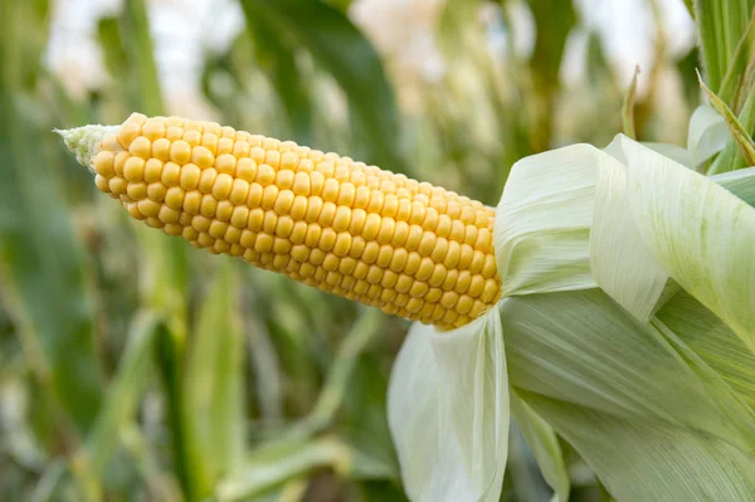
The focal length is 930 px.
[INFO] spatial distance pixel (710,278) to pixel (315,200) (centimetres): 14
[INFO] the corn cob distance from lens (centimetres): 34
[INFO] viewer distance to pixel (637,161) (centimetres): 31
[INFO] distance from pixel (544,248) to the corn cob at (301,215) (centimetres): 9
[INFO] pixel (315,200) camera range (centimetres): 34
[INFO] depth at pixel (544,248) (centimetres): 34
